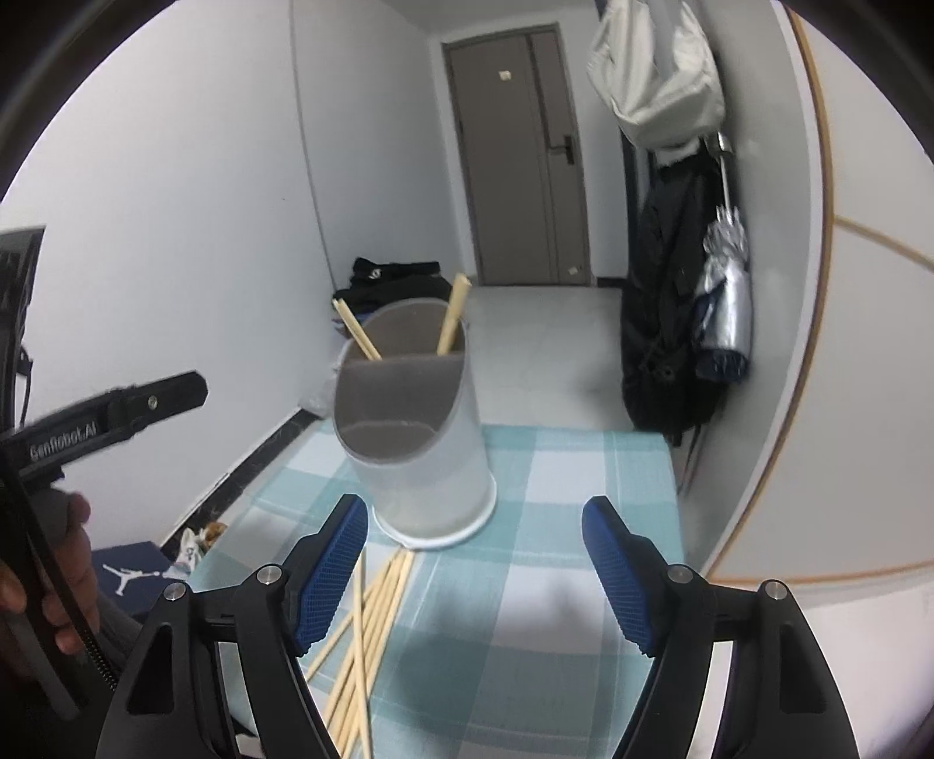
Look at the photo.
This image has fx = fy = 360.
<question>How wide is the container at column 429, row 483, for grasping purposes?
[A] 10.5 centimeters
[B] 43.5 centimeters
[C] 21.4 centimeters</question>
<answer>A</answer>
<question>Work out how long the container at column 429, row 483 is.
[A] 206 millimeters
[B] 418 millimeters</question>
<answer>A</answer>
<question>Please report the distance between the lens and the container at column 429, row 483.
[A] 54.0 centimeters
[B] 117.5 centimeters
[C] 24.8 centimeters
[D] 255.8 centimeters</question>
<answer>C</answer>
